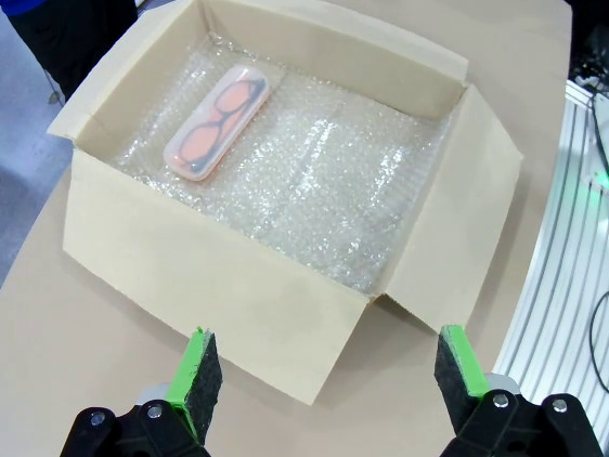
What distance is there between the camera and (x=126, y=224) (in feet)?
1.211

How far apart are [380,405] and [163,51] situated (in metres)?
0.484

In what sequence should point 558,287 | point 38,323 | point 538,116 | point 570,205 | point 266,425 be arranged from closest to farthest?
point 266,425
point 38,323
point 538,116
point 558,287
point 570,205

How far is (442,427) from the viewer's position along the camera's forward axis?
1.196ft

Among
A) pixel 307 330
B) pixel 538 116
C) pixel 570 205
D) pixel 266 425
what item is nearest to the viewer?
pixel 307 330

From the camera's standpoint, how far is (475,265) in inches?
14.39

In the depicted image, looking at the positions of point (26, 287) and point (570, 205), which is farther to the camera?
point (570, 205)

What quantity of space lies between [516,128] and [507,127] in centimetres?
1.4

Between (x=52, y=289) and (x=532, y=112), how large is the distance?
2.280 ft

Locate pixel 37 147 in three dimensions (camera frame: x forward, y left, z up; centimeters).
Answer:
(155.1, 128.0, 38.7)

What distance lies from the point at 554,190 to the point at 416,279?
480mm

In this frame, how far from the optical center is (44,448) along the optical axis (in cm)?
35.5

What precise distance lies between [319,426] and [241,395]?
8.7cm

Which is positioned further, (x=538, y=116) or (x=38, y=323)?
(x=538, y=116)

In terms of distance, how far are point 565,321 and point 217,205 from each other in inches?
22.22

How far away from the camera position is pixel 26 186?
1488 millimetres

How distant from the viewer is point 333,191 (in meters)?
0.439

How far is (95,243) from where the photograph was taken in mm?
390

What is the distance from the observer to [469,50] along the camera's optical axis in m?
0.519

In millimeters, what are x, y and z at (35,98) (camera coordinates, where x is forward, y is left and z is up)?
(1647, 1420, 687)

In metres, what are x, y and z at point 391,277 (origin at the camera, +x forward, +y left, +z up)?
(0.305, -0.069, -0.039)

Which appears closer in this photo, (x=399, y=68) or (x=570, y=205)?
(x=399, y=68)

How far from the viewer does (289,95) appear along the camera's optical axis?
1.584ft
